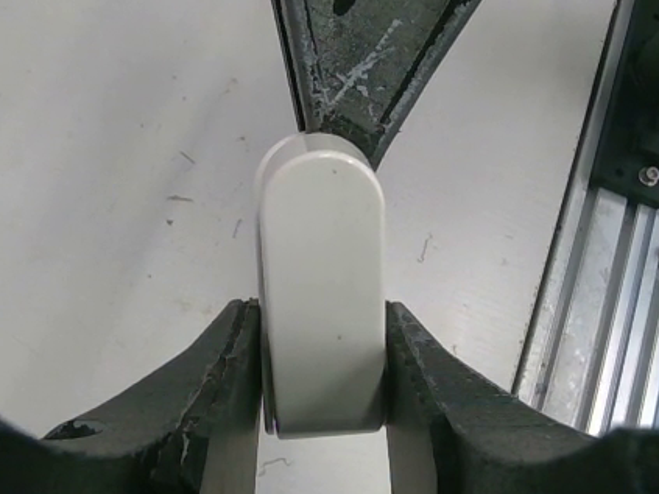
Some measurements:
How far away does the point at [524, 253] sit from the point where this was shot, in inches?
Approximately 16 in
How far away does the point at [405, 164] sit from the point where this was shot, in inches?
Approximately 16 in
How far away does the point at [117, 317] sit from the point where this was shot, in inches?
Approximately 14 in
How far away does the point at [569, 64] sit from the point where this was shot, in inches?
Approximately 17 in
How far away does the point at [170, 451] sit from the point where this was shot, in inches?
Approximately 3 in
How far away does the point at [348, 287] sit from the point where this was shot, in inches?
Approximately 4 in
